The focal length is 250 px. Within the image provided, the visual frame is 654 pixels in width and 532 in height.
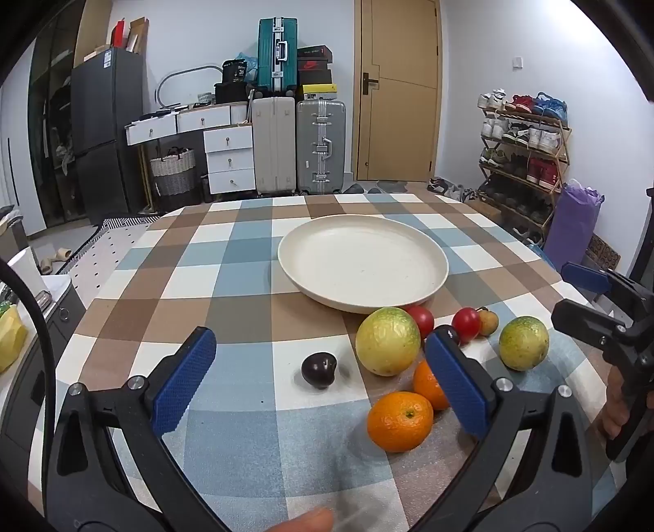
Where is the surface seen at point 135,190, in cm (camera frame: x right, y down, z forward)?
(-150.1, -53.4, 159.7)

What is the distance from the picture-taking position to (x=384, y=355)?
0.153 m

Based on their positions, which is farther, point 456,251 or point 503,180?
point 503,180

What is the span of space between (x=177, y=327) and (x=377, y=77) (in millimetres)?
2442

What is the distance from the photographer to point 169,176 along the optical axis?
59.36 inches

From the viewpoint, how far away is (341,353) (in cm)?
19.5

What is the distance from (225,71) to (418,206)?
1.663 meters

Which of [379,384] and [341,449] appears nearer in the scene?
[341,449]

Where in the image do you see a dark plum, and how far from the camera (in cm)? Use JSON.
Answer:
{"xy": [319, 369], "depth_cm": 15.9}

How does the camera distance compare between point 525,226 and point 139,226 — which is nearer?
point 525,226

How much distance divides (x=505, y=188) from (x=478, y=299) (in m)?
1.681

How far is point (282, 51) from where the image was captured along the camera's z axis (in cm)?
128.0

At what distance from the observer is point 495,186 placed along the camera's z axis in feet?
4.750

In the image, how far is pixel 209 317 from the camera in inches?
8.79

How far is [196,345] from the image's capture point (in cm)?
8.6

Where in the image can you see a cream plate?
(425, 287)

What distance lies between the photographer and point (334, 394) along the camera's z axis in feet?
0.530

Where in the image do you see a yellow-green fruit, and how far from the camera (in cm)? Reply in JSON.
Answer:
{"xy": [387, 342], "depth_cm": 15.4}

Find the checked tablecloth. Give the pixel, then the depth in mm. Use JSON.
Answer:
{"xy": [229, 287], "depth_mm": 266}

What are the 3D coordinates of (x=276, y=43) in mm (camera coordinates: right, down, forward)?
(-296, -1445, 1237)

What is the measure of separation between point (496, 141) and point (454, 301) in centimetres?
166.8
